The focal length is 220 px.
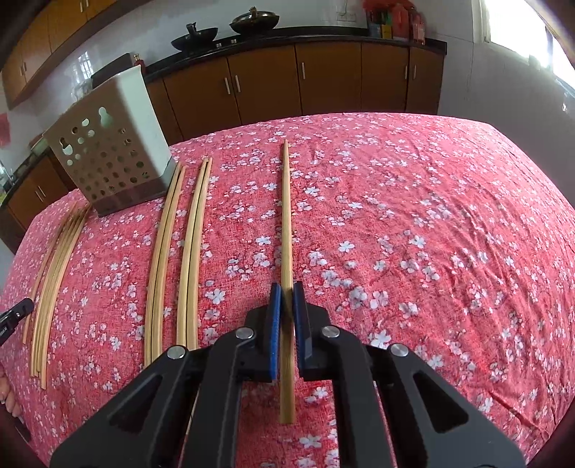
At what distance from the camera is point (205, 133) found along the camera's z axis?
1.214m

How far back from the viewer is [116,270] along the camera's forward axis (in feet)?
0.513

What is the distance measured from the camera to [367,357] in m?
0.062

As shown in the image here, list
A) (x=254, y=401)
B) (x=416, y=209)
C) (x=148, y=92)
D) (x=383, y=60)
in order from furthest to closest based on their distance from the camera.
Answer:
(x=383, y=60), (x=148, y=92), (x=416, y=209), (x=254, y=401)

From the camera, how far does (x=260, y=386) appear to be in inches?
3.84

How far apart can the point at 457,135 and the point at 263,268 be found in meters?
0.378

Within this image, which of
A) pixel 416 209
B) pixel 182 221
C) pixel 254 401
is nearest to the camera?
pixel 254 401

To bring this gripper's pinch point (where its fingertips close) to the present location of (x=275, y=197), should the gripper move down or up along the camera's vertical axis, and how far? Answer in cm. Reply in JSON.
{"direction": "up", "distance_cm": 6.8}

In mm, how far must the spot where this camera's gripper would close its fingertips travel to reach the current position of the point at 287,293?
2

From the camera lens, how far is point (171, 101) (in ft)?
3.265

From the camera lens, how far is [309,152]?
236mm

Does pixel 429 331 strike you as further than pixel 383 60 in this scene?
No

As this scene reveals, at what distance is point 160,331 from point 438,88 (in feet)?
6.635

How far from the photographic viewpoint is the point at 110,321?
124 mm

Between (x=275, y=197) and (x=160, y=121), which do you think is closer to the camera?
(x=275, y=197)

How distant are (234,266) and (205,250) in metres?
0.030

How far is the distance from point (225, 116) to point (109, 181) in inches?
46.57

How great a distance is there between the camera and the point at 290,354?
0.350 feet

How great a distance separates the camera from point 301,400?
9.1 centimetres

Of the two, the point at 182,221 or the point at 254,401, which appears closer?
the point at 254,401

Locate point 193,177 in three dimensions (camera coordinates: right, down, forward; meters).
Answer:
(-0.107, -0.064, 0.232)

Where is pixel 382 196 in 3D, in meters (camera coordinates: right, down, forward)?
(0.084, -0.033, 0.181)

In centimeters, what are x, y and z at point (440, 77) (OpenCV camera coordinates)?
(117.5, -120.0, 107.1)

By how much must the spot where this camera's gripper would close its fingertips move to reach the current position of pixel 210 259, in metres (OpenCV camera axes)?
(-0.057, -0.018, 0.026)

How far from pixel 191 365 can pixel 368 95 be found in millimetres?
1595

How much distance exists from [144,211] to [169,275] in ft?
0.343

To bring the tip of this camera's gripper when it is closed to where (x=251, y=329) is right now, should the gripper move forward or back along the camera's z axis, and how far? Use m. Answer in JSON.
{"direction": "back", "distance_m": 0.052}
